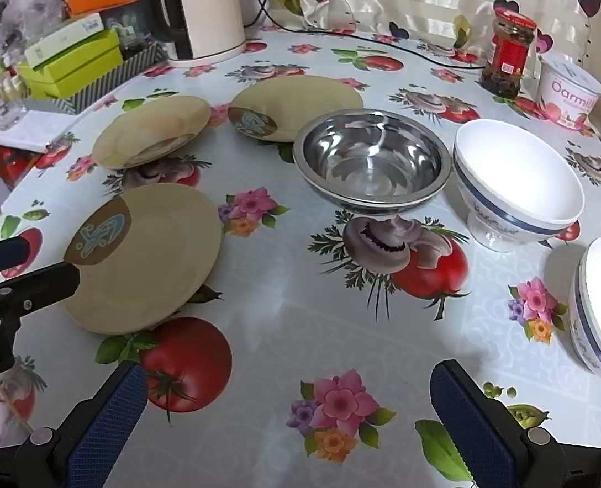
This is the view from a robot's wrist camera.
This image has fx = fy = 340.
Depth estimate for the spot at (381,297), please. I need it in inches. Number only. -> 8.9
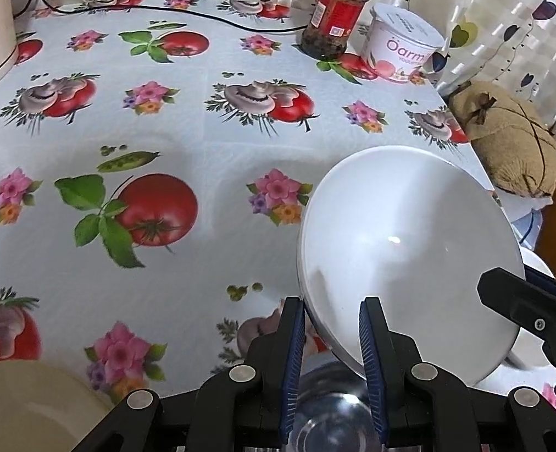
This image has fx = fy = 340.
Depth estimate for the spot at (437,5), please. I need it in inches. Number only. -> 16.6
